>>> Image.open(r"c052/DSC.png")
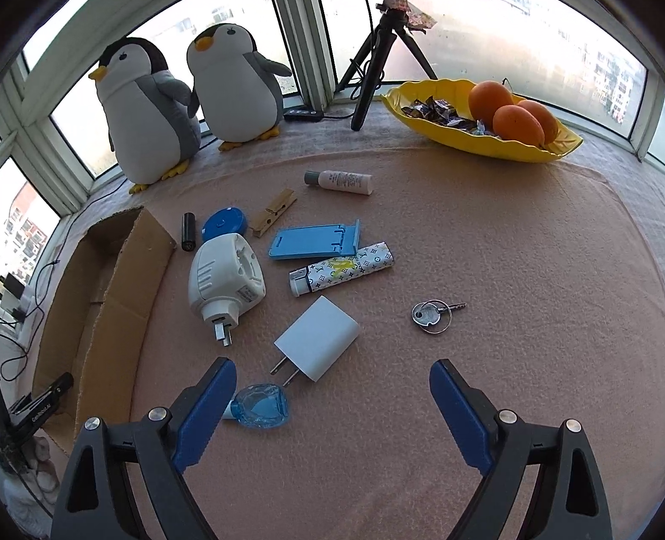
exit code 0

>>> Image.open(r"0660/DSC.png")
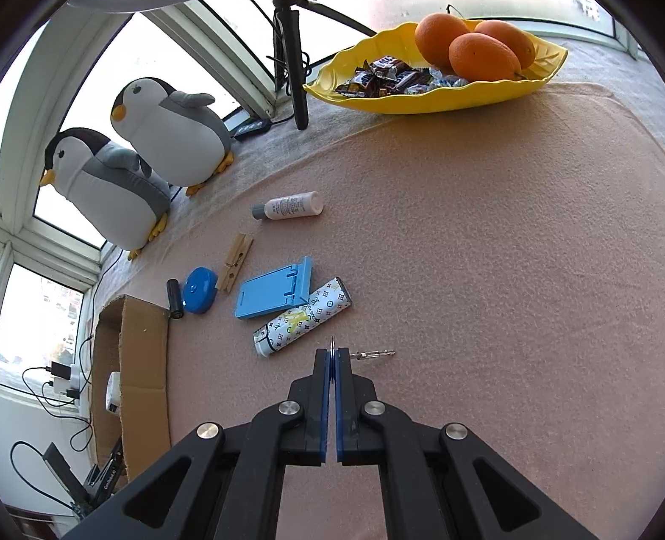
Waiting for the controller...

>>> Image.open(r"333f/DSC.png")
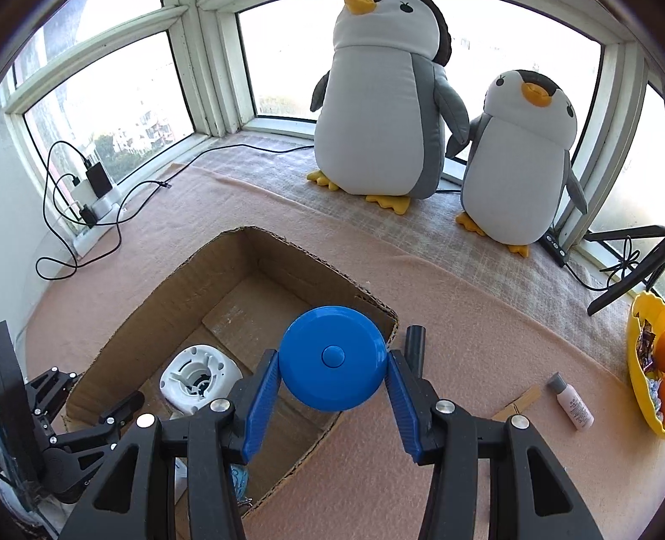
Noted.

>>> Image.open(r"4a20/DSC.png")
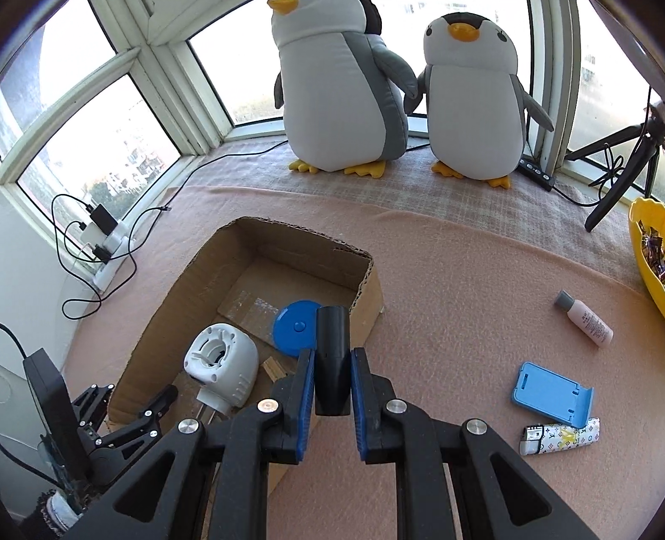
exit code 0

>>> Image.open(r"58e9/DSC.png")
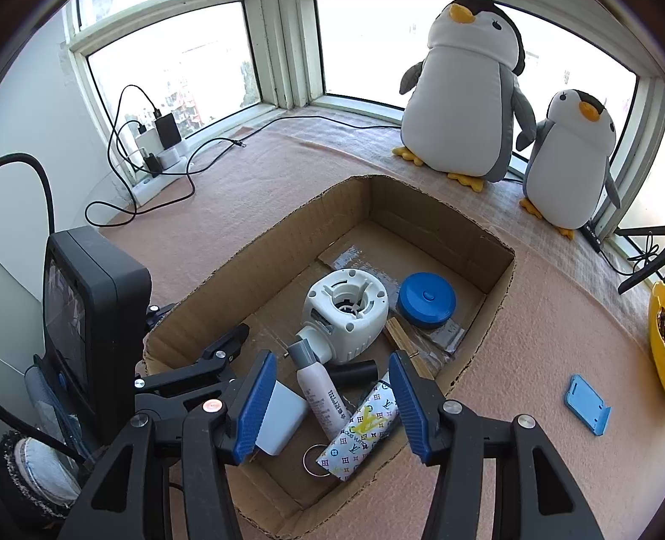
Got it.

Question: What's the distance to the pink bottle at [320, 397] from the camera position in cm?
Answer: 15.0 centimetres

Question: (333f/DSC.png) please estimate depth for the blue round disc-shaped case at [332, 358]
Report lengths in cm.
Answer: 10.6 centimetres

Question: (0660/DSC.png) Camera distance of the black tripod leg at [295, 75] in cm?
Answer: 24.0 centimetres

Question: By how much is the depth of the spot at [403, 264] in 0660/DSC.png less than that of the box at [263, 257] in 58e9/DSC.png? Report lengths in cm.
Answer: 3.9 centimetres

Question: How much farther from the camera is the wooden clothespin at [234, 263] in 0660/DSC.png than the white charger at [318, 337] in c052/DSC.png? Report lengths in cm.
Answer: 7.5 centimetres

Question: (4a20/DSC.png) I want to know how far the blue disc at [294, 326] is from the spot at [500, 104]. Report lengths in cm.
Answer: 30.1 centimetres

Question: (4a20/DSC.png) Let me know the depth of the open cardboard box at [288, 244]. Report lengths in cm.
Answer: 24.0 centimetres

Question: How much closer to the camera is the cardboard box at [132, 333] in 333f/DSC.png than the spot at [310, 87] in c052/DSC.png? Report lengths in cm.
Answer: 18.0 centimetres

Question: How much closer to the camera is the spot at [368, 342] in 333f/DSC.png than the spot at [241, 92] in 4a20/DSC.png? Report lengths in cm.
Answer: 36.3 centimetres

